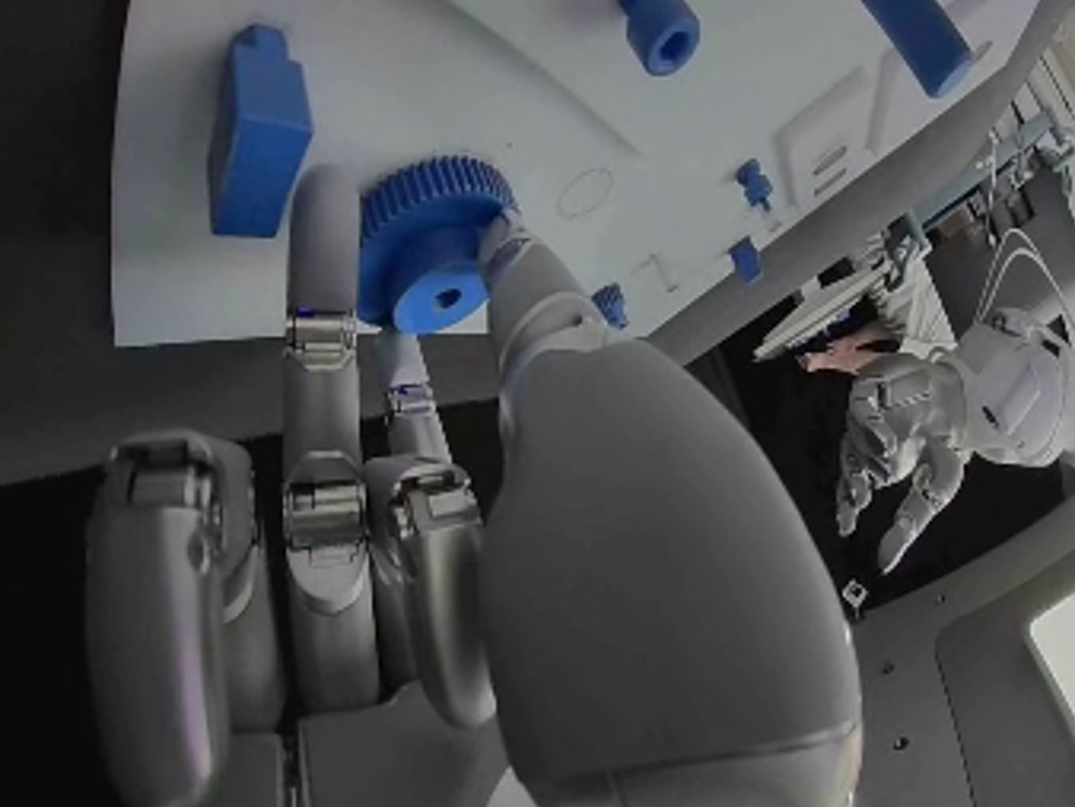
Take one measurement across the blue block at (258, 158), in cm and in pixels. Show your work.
Physical span ≈ 3.2 cm
Edge pixels: (246, 237), (279, 30)
Span in pixels = √((279 - 246)² + (237 - 30)²) = 210 px
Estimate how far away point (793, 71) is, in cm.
12.2
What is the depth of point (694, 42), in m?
0.07
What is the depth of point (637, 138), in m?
0.13
